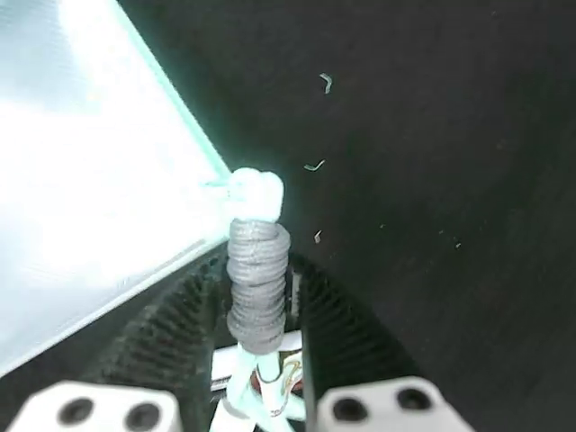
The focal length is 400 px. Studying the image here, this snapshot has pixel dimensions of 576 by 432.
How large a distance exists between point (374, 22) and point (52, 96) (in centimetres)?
13.2

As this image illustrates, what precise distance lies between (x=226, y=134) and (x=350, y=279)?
8.7cm

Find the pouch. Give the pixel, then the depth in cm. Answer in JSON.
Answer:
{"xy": [89, 179], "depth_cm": 16.7}

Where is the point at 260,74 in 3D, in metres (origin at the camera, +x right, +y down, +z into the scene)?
(-0.015, -0.058, 0.167)

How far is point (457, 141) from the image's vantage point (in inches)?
7.16

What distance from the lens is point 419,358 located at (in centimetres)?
20.4

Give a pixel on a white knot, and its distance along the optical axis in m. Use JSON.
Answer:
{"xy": [257, 191], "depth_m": 0.126}

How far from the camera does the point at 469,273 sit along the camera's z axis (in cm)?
19.7

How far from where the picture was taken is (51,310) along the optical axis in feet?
0.583

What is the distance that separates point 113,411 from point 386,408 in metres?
0.048

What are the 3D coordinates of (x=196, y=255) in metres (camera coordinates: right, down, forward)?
(-0.043, 0.017, 0.173)

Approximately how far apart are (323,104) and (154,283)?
106 mm

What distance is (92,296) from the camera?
0.178m

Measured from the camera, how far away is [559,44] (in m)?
0.178

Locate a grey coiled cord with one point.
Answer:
[259, 289]

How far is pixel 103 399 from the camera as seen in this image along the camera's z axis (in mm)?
74

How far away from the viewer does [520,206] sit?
0.192 meters
